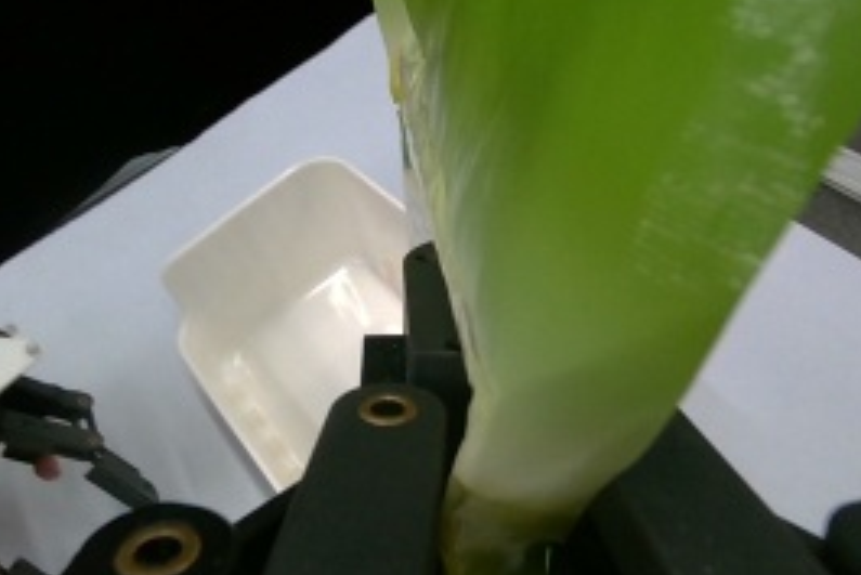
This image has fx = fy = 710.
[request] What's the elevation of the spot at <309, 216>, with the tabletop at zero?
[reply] 57 millimeters
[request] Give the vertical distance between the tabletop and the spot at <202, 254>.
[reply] 83 millimeters
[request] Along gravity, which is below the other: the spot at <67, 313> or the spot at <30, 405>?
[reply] the spot at <67, 313>
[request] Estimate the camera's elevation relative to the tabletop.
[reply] 373 millimeters
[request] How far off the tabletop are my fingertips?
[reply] 277 millimeters
